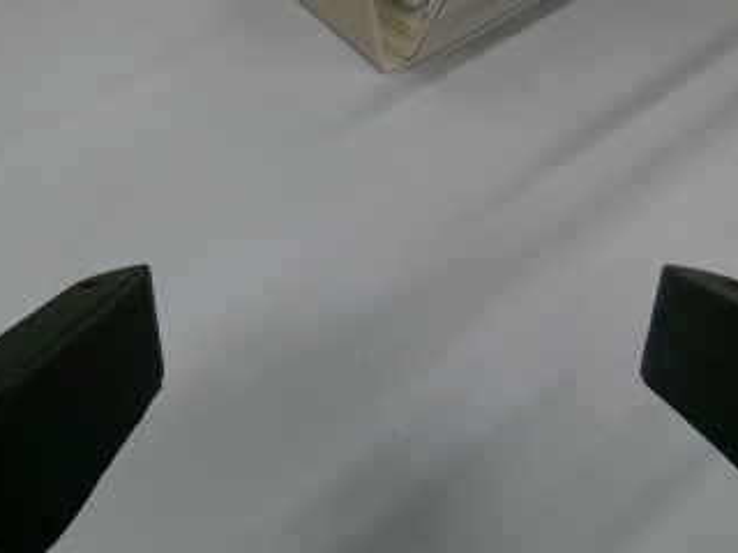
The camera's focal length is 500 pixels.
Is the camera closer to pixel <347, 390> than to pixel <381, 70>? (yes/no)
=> Yes.
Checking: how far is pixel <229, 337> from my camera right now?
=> 6 inches.
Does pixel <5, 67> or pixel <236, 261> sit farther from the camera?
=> Pixel <5, 67>.
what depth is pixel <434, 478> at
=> 5 inches.
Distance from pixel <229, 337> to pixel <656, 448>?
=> 5 inches.
